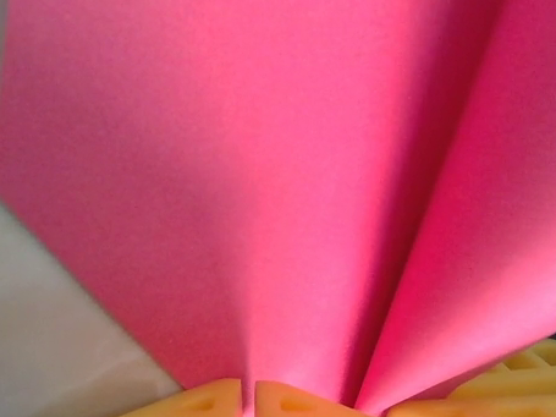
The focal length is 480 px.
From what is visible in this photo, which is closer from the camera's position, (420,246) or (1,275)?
(1,275)

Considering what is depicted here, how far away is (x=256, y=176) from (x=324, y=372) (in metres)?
0.05

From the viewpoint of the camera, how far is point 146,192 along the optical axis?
0.214 ft

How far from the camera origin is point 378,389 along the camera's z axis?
0.10 meters

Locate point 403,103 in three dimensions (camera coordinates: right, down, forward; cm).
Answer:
(2.1, -1.7, 8.2)

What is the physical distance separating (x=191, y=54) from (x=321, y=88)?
0.02 metres

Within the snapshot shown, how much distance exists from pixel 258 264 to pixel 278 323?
14mm

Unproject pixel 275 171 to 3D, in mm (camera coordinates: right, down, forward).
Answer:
(0, -6, 76)

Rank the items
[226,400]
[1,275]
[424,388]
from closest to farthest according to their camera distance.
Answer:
[1,275]
[226,400]
[424,388]

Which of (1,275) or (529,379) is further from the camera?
(529,379)

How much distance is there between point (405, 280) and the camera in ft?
0.32

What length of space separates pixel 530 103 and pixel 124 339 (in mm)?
75

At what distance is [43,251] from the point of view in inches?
2.38

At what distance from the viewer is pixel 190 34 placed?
0.199ft

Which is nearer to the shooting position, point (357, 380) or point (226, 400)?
point (226, 400)

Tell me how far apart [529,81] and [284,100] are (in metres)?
0.04

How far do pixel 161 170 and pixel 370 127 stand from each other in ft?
0.12

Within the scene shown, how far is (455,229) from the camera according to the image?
0.09 m

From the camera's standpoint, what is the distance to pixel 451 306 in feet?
0.31

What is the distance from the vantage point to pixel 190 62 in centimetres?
6.2

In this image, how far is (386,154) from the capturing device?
8.5 cm

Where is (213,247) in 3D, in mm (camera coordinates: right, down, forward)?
(-10, 6, 75)

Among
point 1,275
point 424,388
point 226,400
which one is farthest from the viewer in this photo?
point 424,388
